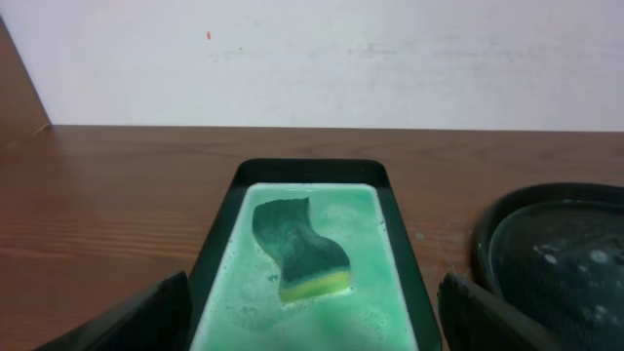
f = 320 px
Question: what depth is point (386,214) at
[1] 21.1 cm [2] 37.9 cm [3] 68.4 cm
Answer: [2] 37.9 cm

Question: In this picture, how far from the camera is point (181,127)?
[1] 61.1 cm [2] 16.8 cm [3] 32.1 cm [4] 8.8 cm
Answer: [1] 61.1 cm

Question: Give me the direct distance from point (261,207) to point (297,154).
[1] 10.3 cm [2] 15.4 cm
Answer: [2] 15.4 cm

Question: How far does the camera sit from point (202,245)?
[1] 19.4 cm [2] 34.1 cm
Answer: [2] 34.1 cm

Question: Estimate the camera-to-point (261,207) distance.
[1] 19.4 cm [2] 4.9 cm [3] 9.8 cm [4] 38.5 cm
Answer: [4] 38.5 cm

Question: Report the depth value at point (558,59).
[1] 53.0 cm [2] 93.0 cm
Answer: [1] 53.0 cm

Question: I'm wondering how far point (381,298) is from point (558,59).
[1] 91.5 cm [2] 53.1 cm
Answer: [2] 53.1 cm

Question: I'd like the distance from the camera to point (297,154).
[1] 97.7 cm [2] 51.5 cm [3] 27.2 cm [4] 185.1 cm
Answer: [2] 51.5 cm

